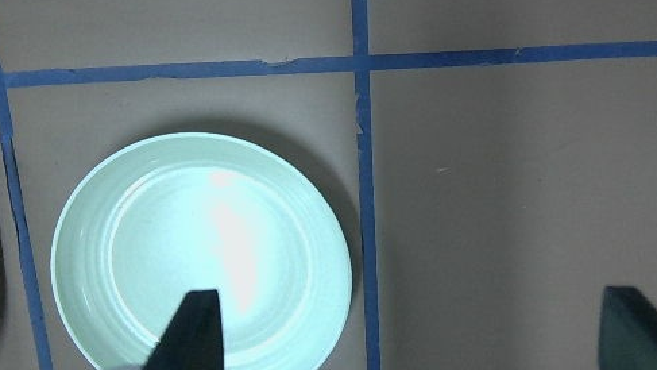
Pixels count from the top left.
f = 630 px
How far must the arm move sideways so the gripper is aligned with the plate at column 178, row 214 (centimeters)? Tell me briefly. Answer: My estimate is 14.2 centimetres to the left.
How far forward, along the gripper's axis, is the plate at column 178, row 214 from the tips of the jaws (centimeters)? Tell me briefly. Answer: It's 25.5 centimetres.
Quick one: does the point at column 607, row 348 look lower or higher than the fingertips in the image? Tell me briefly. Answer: The point at column 607, row 348 is lower in the image.
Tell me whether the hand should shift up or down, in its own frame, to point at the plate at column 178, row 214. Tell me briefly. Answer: Go down.
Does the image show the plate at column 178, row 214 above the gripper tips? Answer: Yes.
